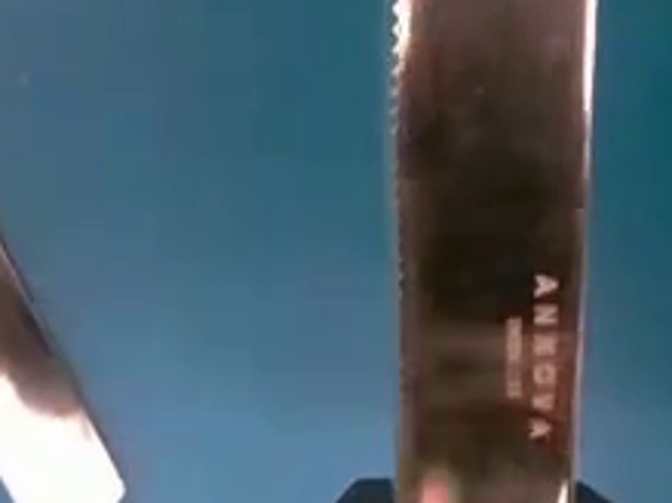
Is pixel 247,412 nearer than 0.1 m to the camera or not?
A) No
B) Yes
A
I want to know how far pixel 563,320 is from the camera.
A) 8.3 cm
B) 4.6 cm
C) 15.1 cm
A
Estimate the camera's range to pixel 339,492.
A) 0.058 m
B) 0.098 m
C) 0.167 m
C
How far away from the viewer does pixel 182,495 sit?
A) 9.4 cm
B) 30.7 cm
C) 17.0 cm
C
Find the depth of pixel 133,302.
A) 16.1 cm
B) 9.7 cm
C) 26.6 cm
A
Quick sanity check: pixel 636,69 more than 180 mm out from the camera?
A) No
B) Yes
A
